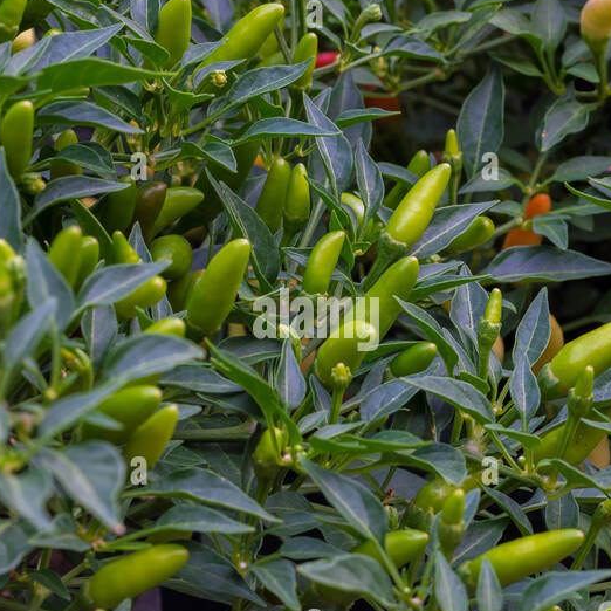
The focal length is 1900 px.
Prompt: Let's figure out how wide the green chili pepper at <524, 555> is. [centimeters]
Response: 1 centimetre.

Prompt: How far is the green chili pepper at <524, 555> from me, looking through this camera?
A: 27 centimetres B: 13 centimetres C: 105 centimetres D: 53 centimetres
Response: D

